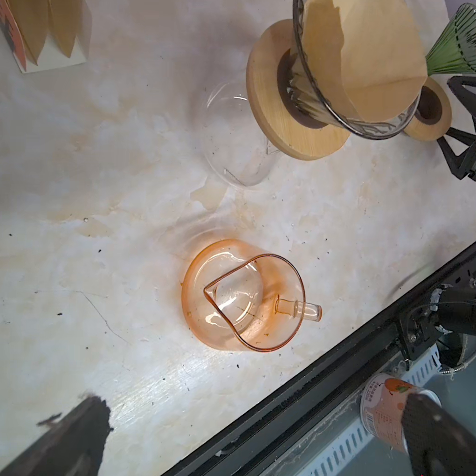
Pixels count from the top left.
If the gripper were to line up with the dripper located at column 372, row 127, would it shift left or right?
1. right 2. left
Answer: 1.
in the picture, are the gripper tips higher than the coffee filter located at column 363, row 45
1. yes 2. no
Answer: 2.
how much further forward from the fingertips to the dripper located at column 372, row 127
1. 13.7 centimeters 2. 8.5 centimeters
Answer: 1.
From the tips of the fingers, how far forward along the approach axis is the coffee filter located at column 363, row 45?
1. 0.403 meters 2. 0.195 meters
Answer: 2.
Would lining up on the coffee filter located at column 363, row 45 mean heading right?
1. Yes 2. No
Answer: 1.
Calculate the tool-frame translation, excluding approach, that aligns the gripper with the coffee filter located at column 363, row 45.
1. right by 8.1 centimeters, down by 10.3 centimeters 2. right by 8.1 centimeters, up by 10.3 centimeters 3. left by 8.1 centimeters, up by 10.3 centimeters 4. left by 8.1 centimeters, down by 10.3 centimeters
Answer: 2.
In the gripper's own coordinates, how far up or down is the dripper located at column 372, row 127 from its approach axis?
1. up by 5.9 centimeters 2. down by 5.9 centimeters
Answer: 1.
